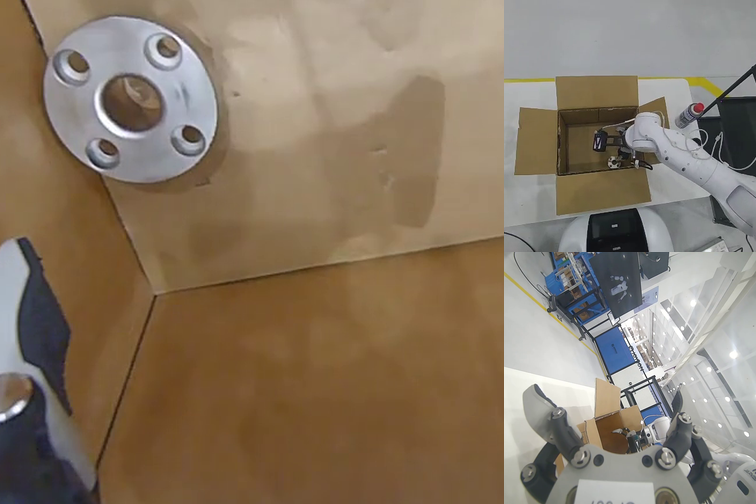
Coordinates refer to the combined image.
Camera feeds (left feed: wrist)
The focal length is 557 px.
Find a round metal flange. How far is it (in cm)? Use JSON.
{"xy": [131, 97], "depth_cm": 17.9}
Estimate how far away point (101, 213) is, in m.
0.209
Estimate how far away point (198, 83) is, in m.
0.173
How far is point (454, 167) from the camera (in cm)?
21.5
